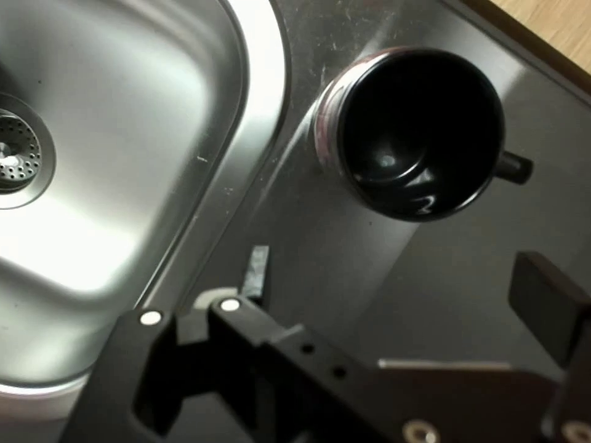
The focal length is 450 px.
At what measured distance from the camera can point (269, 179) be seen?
1.094 ft

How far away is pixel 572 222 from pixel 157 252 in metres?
0.370

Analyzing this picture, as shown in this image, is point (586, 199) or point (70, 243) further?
point (70, 243)

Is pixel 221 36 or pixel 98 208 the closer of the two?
pixel 221 36

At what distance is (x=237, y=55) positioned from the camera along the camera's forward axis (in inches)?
12.38

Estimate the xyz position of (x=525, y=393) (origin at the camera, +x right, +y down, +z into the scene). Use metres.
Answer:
(0.045, 0.034, 0.088)

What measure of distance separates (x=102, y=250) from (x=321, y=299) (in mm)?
252

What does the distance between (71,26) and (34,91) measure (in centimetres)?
7.4

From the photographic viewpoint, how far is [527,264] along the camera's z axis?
14.9cm

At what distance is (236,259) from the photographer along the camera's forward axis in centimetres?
34.7

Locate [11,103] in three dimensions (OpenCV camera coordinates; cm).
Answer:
(-27.8, -11.6, 44.4)

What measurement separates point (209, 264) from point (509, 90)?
10.10 inches

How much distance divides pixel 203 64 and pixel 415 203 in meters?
0.271

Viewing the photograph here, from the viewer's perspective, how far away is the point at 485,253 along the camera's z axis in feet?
1.168

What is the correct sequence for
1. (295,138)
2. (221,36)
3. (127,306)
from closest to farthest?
1. (295,138)
2. (221,36)
3. (127,306)

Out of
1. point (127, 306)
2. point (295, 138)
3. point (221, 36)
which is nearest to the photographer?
point (295, 138)

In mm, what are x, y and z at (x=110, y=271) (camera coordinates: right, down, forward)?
(-193, 52, 472)

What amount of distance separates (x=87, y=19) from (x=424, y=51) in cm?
34.4

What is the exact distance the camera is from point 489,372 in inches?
3.73

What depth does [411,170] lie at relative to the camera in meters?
0.278

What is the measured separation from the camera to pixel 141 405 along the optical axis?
0.084 metres

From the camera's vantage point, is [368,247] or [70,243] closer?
[368,247]

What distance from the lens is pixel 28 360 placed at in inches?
15.07
